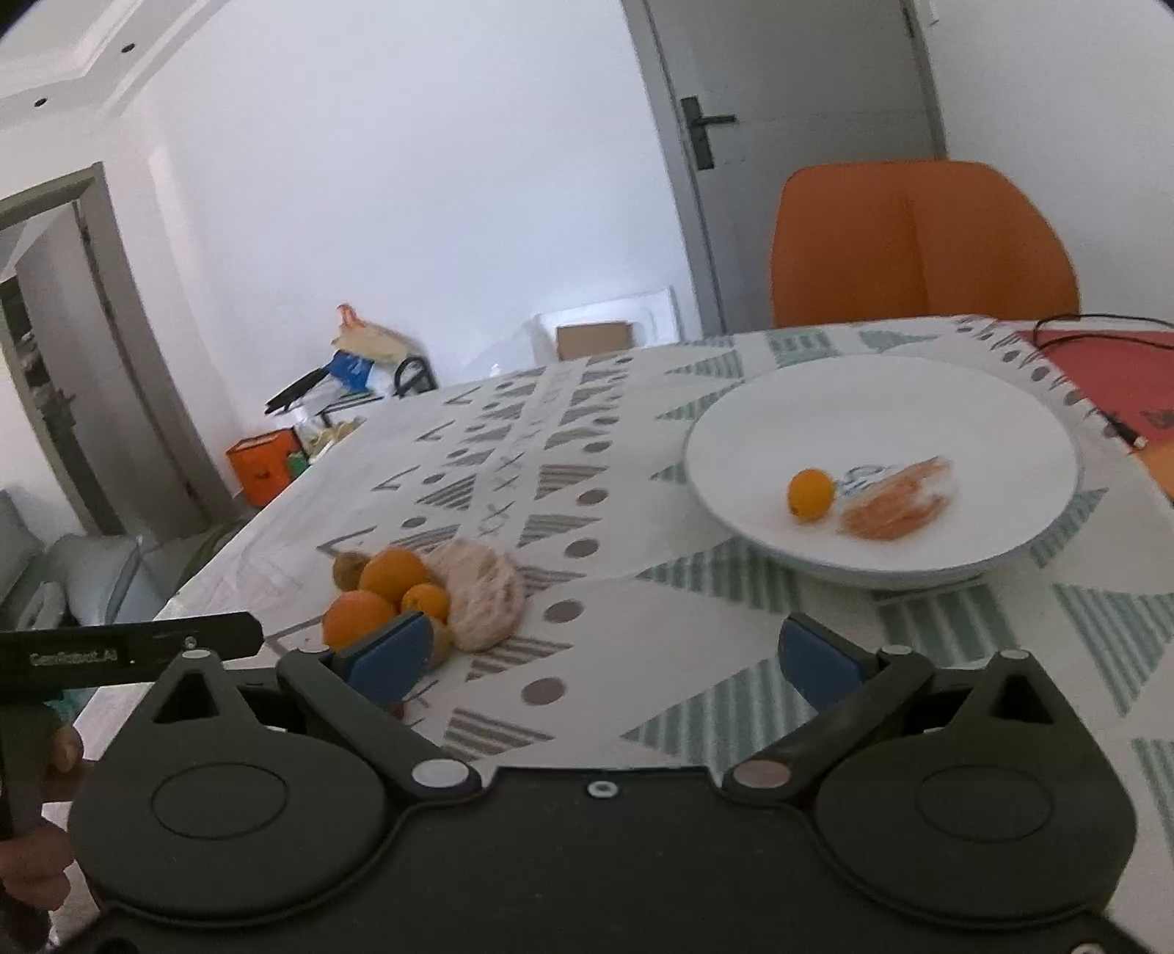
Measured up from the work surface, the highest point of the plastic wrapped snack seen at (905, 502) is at 2.5 centimetres.
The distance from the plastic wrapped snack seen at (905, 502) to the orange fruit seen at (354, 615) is 26.0 centimetres.
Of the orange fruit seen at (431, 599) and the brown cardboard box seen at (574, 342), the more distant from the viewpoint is the brown cardboard box.
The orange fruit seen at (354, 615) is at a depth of 23.6 centimetres.
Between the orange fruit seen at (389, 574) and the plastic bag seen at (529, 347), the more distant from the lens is the plastic bag.
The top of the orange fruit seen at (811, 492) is 2.9 centimetres above the work surface.
